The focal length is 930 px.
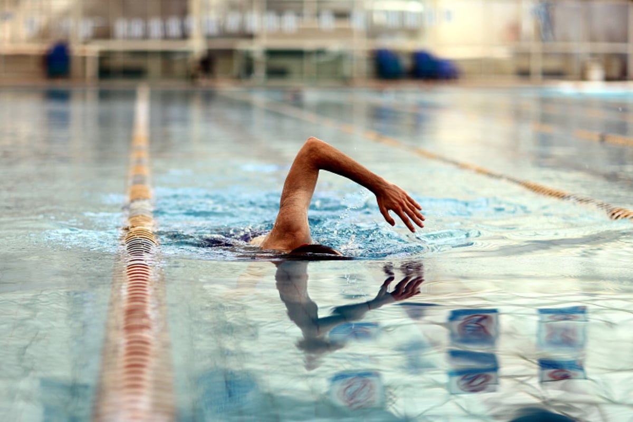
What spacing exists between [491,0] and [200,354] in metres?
29.9

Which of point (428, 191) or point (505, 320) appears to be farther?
point (428, 191)

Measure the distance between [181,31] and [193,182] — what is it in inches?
919

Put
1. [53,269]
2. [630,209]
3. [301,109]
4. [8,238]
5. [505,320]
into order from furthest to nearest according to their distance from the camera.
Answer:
[301,109] → [630,209] → [8,238] → [53,269] → [505,320]

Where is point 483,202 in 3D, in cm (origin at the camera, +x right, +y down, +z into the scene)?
(95, -5, 529)

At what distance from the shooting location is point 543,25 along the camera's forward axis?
30.5 metres

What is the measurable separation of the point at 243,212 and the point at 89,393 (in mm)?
3124

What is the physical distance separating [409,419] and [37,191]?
431cm

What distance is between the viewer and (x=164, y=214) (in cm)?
480

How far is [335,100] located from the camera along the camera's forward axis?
19000 millimetres

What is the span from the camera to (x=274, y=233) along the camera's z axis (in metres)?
3.62

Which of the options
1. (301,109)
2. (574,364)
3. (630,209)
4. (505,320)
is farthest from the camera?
(301,109)

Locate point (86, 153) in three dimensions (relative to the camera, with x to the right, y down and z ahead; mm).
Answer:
(-2025, -504, 8234)

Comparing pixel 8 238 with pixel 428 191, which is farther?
pixel 428 191

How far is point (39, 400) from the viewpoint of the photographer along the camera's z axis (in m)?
1.91

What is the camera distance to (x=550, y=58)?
101 feet

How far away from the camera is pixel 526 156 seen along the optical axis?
807 centimetres

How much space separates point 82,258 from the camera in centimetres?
351

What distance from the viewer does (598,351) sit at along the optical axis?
7.43 ft

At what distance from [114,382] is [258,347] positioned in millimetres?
397

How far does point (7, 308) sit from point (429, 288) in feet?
4.17

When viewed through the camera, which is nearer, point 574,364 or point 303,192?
point 574,364

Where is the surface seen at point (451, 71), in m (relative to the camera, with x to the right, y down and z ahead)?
(4.03, -4.18, 27.97)
